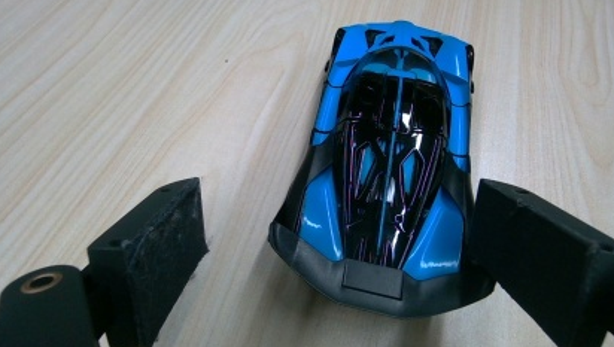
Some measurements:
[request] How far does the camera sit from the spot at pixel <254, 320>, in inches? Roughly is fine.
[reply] About 5 inches.
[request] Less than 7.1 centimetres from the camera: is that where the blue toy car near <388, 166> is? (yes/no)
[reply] no
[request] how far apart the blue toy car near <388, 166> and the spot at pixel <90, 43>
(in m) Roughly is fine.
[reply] ~0.20 metres
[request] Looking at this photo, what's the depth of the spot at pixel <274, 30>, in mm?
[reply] It's 199 millimetres away.
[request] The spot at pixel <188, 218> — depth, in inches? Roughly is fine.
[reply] 3 inches, roughly.
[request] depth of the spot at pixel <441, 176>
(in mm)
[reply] It's roughly 112 millimetres from the lens.
